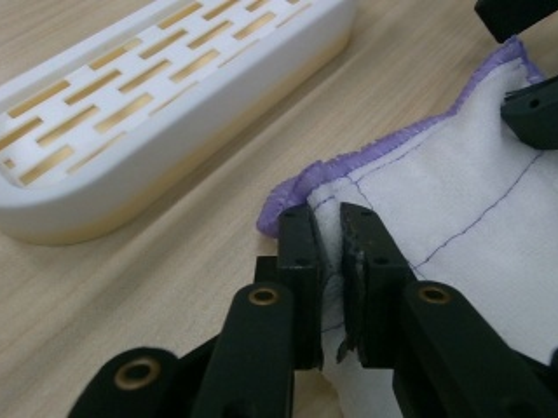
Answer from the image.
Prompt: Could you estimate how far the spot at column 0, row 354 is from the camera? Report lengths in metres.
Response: I'd say 0.102 m.

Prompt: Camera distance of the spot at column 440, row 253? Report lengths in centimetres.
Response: About 9.5 cm.

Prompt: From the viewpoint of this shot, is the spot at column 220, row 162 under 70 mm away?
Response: no

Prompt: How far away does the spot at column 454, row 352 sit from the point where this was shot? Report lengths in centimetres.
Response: 5.3 cm, roughly.

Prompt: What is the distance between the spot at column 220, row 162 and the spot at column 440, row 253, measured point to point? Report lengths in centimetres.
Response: Close to 7.7 cm.

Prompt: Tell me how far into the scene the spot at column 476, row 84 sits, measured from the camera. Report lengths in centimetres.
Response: It's about 13.2 cm away.

